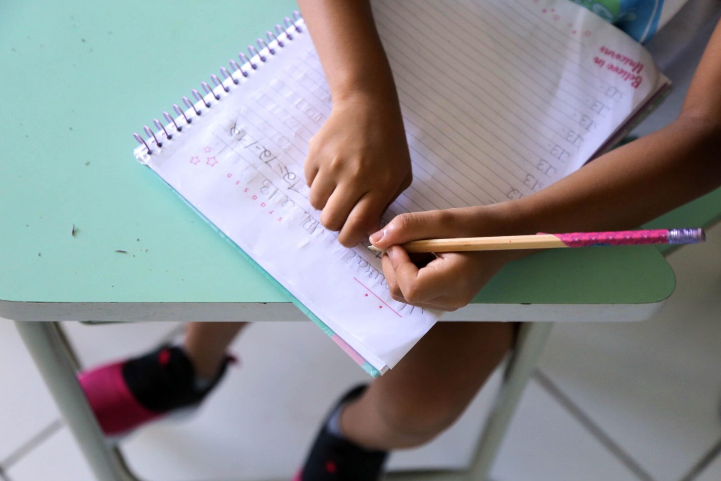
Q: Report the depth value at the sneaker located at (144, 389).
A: about 0.878 metres
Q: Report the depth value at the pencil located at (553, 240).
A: about 0.466 metres
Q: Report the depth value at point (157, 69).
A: about 0.606 metres
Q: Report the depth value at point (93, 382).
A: about 0.878 metres
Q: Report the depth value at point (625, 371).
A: about 1.050 metres
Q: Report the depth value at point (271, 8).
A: about 0.645 metres
